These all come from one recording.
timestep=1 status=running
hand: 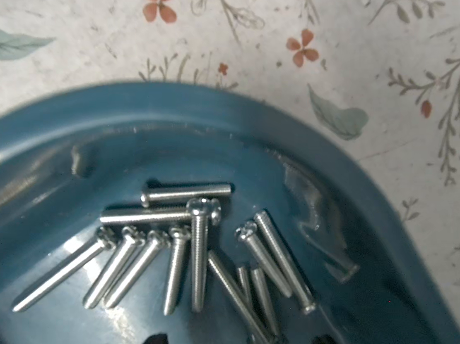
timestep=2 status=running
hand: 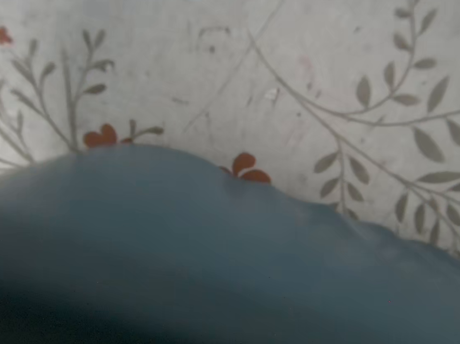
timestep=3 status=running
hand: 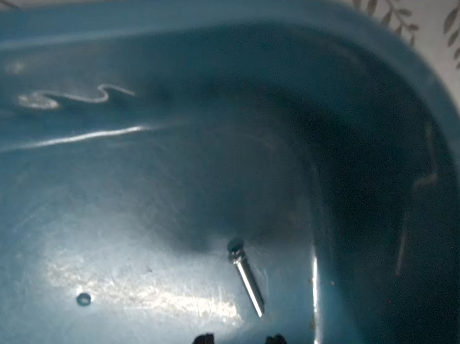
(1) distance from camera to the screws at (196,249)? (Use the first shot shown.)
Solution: 10.3 cm
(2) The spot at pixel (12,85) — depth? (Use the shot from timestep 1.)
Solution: 10.4 cm
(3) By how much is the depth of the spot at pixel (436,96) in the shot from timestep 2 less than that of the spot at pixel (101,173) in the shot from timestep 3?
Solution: 4.4 cm
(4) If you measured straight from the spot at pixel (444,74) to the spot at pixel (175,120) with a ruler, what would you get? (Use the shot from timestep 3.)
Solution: 11.8 cm
